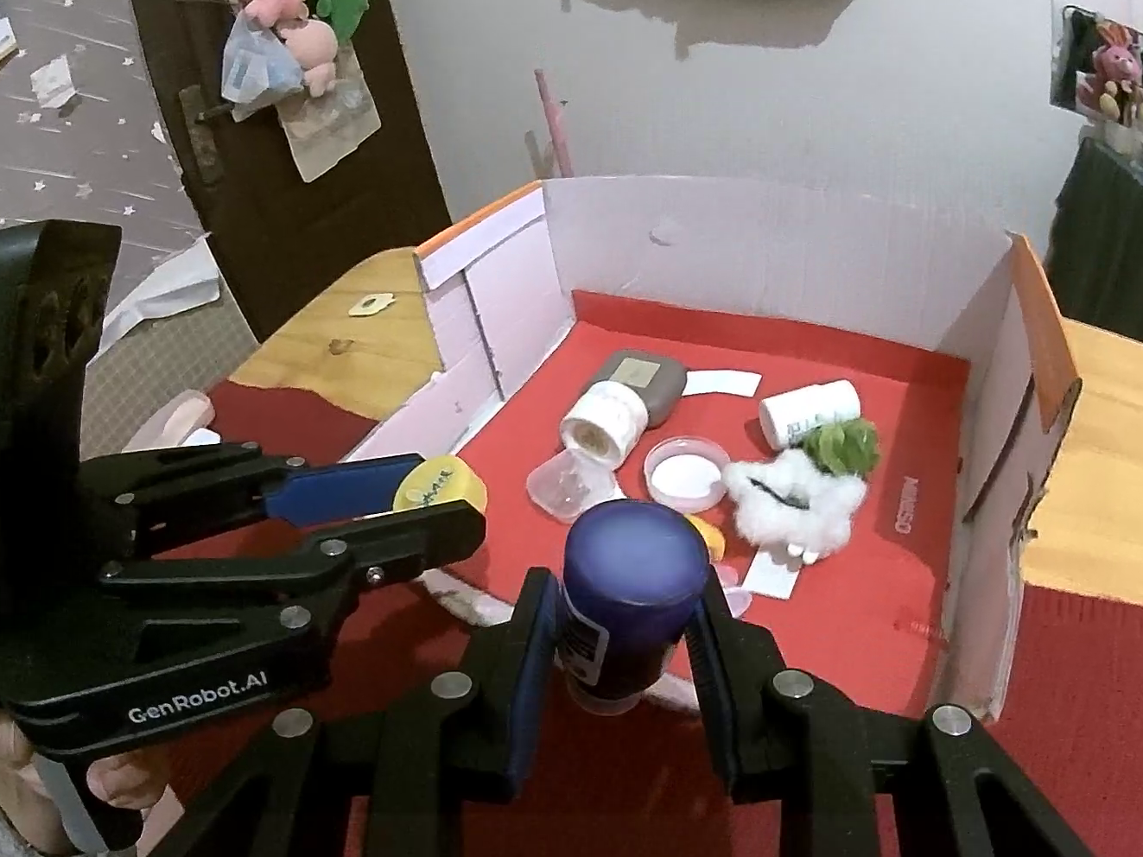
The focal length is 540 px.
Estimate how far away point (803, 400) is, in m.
0.25
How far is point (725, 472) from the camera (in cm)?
23.2
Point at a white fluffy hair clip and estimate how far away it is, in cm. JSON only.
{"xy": [791, 504], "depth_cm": 21.6}
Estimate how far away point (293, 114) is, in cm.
98.9
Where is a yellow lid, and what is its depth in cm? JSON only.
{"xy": [446, 477], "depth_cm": 15.9}
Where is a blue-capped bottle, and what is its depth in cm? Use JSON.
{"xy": [632, 559], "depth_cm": 9.4}
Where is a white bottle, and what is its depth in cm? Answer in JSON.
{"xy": [791, 415], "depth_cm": 24.4}
